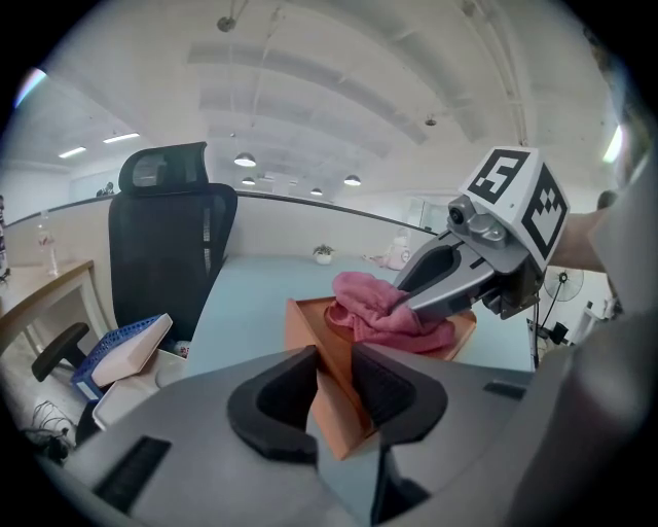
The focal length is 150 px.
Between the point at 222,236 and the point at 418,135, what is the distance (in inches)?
187.85

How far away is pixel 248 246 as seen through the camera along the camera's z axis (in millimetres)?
592

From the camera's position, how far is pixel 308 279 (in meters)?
0.452

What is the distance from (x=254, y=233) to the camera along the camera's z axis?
588 mm

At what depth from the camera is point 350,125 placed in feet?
9.912

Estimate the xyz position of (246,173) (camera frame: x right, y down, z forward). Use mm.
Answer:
(-3029, -3273, 4607)

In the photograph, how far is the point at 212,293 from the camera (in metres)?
0.285

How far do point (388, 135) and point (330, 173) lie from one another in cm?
239.6

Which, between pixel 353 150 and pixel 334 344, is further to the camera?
pixel 353 150

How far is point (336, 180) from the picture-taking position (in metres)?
5.307

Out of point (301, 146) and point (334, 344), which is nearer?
point (334, 344)

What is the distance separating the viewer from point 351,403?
77 millimetres

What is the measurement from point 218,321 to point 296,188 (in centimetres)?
623.9

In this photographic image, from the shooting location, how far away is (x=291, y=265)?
0.557 meters

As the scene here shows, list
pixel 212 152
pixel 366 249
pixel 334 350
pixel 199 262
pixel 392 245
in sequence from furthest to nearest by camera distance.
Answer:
pixel 212 152 > pixel 366 249 > pixel 392 245 > pixel 199 262 > pixel 334 350

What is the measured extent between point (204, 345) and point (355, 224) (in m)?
0.779

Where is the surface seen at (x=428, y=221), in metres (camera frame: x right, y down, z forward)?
(3.202, -1.462, 4.571)

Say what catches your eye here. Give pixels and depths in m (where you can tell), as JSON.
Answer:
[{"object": "cloth", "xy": [375, 310], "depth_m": 0.142}, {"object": "black office chair", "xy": [171, 247]}]
